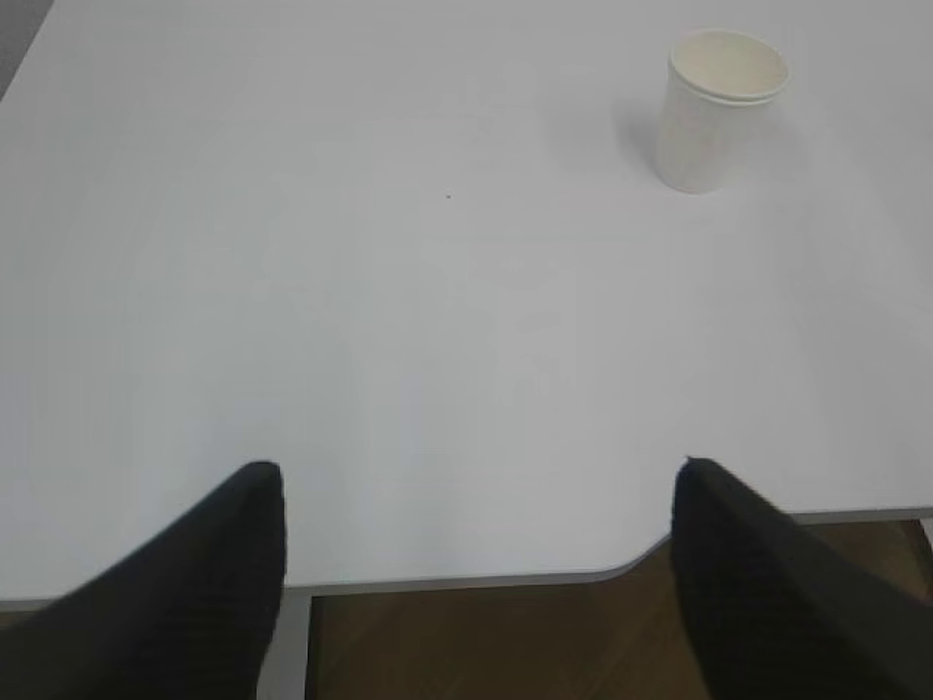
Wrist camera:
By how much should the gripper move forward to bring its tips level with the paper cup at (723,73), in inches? That'd be 15.9 in.
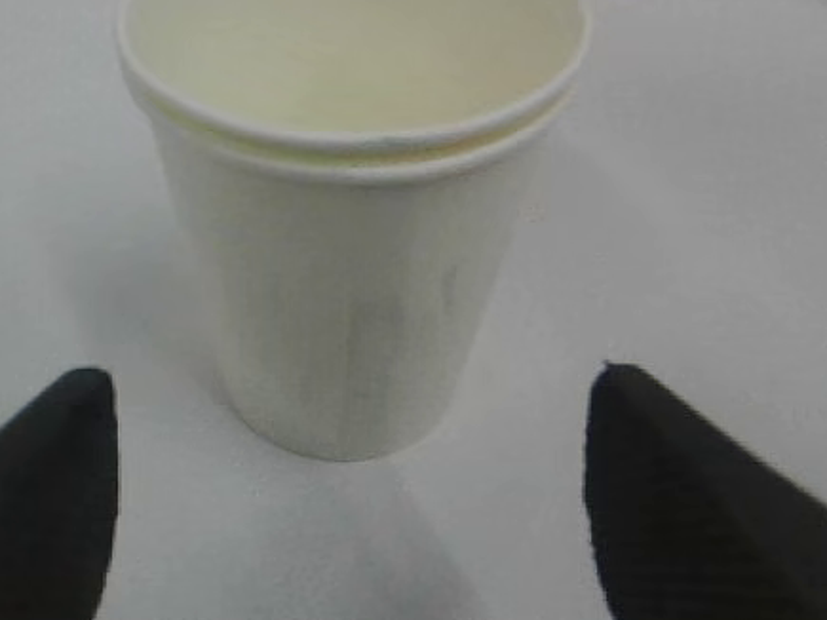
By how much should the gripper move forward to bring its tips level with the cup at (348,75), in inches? That'd be 2.6 in.
